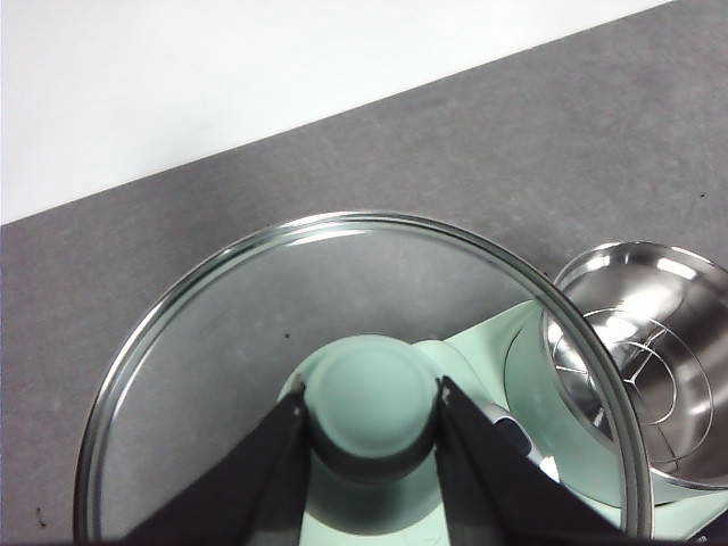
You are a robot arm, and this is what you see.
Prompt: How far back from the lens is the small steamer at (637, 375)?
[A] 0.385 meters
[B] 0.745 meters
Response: A

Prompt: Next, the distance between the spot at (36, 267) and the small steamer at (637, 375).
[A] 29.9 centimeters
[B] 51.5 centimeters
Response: B

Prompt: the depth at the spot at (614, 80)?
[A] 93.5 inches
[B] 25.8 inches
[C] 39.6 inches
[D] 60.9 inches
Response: B

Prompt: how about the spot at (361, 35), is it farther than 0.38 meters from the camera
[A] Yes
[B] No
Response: A

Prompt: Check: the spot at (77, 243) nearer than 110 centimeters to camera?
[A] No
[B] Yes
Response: B

